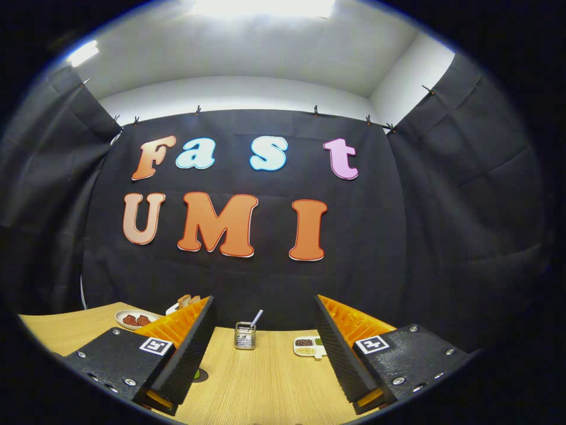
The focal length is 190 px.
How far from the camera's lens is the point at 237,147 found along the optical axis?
89.1 cm

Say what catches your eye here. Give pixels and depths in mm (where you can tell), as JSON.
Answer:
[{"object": "small clear glass cup", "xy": [244, 334]}, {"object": "white plate", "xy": [135, 320], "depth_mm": 467}, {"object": "wooden table", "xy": [260, 378]}]

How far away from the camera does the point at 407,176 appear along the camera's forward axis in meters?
0.88

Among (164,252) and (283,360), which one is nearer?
(283,360)

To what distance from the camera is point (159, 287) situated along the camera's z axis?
67.3cm

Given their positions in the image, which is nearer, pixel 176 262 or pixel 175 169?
pixel 176 262

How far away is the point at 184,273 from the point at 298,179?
2.216 ft

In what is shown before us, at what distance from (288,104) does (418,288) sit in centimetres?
159.6

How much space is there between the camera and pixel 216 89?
1.30m

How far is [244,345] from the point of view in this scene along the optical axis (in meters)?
0.45

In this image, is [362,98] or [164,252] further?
[362,98]

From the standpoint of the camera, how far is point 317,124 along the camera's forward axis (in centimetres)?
98.1

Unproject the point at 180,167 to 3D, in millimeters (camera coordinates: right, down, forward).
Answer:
(-504, -262, 847)

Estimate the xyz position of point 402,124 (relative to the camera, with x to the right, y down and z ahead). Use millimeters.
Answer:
(770, -637, 927)

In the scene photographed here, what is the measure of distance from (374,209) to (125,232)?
4.039 ft

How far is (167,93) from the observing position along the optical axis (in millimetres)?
1261

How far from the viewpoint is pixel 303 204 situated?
2.636 feet

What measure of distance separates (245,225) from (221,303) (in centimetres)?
38.4
